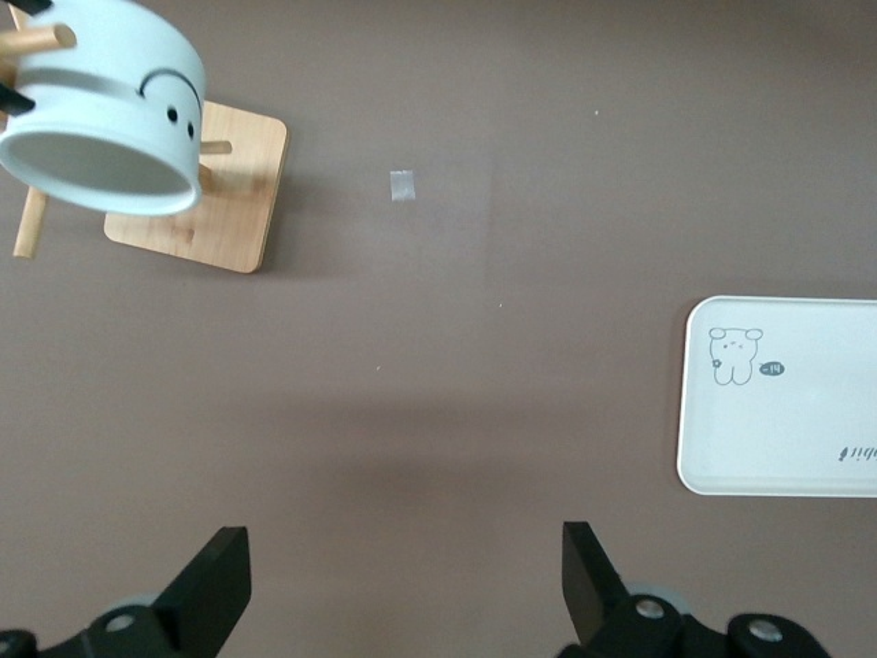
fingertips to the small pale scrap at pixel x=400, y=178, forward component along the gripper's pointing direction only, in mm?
About 404 mm.
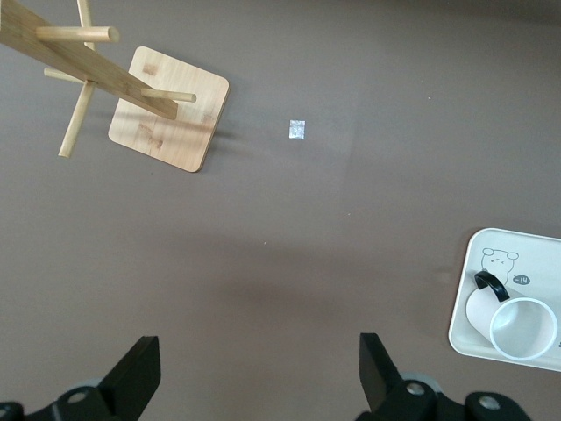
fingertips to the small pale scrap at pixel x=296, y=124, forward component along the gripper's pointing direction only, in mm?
About 400 mm.
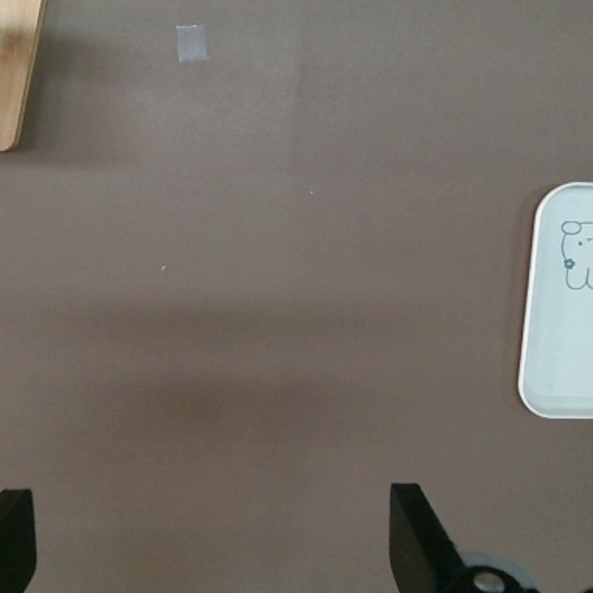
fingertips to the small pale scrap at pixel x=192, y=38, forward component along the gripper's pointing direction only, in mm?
About 362 mm.
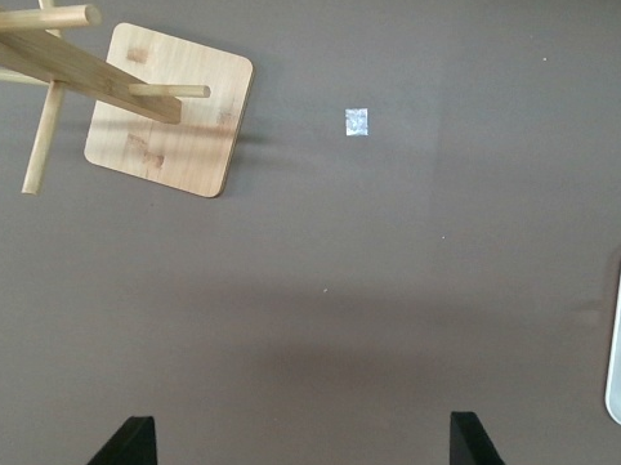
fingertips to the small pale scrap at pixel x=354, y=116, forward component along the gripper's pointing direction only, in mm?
About 406 mm.
